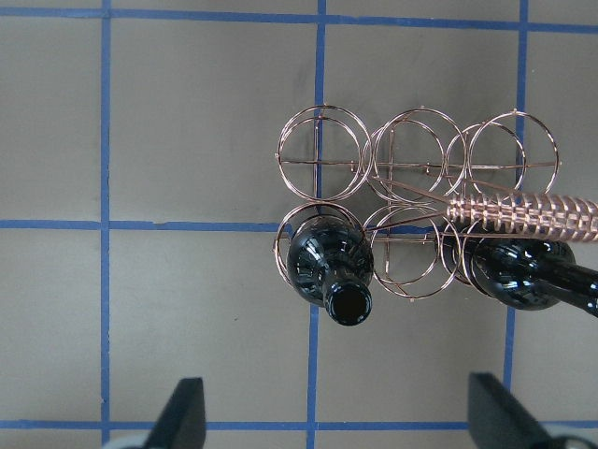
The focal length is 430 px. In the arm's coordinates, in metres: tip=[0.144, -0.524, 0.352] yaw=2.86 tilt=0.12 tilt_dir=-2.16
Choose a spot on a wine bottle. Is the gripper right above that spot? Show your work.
Wine bottle: at (329, 259)
Going straight down, the gripper lands at: (308, 298)
Offset right in the picture: about 0.015 m
Offset up in the picture: about 0.032 m
Picture right, in the arm's axes = (cos(yaw), sin(yaw)) = (cos(2.86), sin(2.86)) = (-0.961, 0.278)
Picture up, in the arm's axes = (-sin(yaw), cos(yaw)) = (-0.278, -0.961)
Move = offset right * picture right + offset up * picture up = 0.015 * (-0.961, 0.278) + 0.032 * (-0.278, -0.961) = (-0.023, -0.027) m
Goal = tip + move = (0.144, -0.524) + (-0.023, -0.027) = (0.121, -0.551) m
Length of the move = sqrt((-0.023)^2 + (-0.027)^2) = 0.035 m
Lined up (within 0.02 m)? 0.035 >= 0.02, so no
